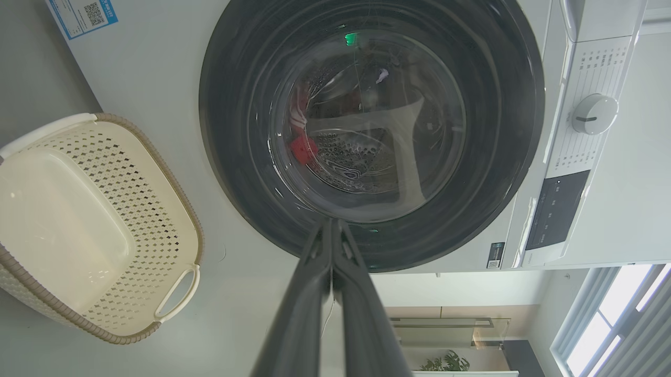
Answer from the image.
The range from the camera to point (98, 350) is 16.0 in.
